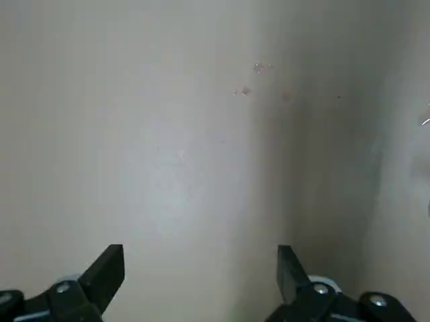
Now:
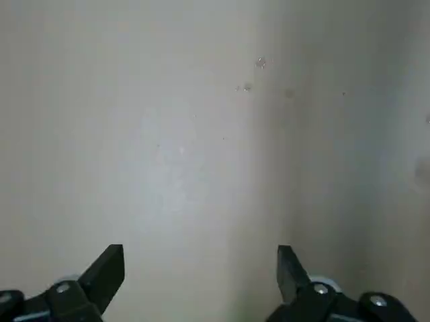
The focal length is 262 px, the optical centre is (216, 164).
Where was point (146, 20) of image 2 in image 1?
[147, 27]
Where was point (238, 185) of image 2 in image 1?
[237, 187]
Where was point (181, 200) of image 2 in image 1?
[182, 202]
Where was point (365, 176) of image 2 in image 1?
[362, 177]
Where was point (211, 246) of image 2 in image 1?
[211, 247]
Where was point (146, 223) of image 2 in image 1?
[147, 224]
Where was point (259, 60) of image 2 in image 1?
[257, 64]
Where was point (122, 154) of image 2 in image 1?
[123, 157]
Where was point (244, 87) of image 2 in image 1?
[242, 91]
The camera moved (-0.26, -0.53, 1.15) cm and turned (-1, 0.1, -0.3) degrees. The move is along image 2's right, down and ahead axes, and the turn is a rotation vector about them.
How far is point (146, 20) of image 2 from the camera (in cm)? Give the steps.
Match in image 1: (147, 27)
Lens distortion: small
Without the rotation = (147, 27) rotated by (1, -0.1, 0.3) degrees = (147, 21)
Parallax in x = 147 - 146 = 1 px, too small to triangulate
Estimated depth ~ 50.7 cm
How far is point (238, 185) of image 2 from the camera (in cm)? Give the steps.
Match in image 1: (237, 187)
Lens distortion: small
Without the rotation = (237, 187) rotated by (1, -0.1, 0.3) degrees = (236, 183)
Parallax in x = 236 - 238 = -2 px, too small to triangulate
Estimated depth ~ 56.9 cm
